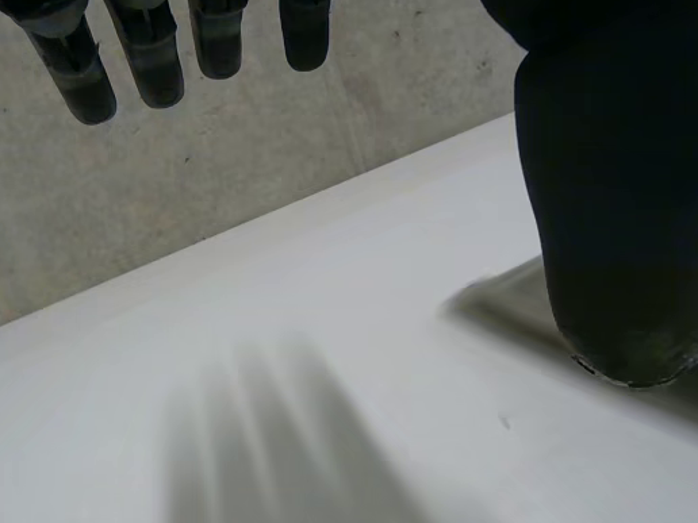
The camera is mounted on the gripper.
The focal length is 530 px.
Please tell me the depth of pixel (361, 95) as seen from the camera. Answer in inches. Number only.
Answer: 27.4
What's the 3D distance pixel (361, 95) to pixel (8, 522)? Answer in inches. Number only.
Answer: 23.3
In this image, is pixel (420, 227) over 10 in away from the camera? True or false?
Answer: True.
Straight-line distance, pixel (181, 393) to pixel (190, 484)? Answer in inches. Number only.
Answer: 3.4
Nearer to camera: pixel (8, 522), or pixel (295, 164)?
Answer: pixel (8, 522)
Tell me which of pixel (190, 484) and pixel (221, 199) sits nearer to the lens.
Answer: pixel (190, 484)
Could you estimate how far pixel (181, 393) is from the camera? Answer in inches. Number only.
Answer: 12.3
